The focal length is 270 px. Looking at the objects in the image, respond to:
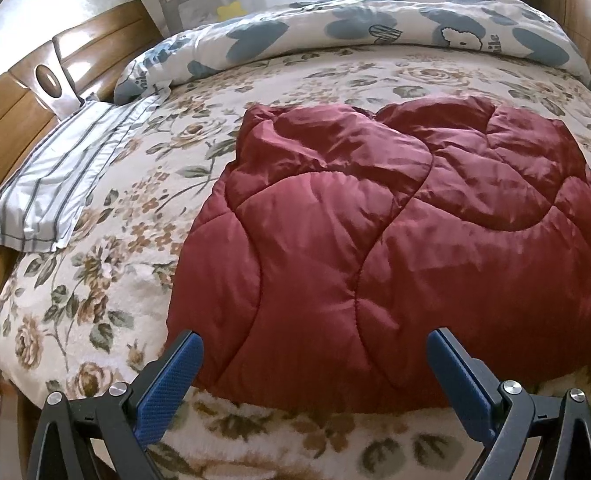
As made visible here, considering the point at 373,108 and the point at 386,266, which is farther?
the point at 373,108

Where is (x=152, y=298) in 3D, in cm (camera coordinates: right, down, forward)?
(-19.7, 7.7, 33.8)

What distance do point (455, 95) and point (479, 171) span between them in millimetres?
454

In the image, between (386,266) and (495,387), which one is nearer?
(495,387)

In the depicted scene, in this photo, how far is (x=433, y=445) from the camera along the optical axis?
16.3 cm

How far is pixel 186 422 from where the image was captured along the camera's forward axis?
0.219 metres

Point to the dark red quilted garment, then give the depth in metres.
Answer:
[399, 238], 0.182 metres

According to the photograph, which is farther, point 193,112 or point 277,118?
point 193,112

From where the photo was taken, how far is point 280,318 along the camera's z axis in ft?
0.574

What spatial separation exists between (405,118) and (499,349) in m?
0.260

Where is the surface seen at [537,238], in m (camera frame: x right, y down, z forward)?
(0.177, -0.003, 0.145)

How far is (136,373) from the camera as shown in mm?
269

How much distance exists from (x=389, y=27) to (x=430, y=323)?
100.3cm

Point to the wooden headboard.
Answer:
[5, 129]

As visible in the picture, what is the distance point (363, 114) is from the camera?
324mm

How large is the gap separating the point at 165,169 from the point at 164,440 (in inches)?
20.03

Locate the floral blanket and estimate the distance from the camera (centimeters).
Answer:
[114, 260], 40.8 centimeters

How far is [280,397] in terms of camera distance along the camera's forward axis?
172 mm

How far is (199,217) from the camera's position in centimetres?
25.7

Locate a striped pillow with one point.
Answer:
(57, 186)

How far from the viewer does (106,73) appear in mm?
963
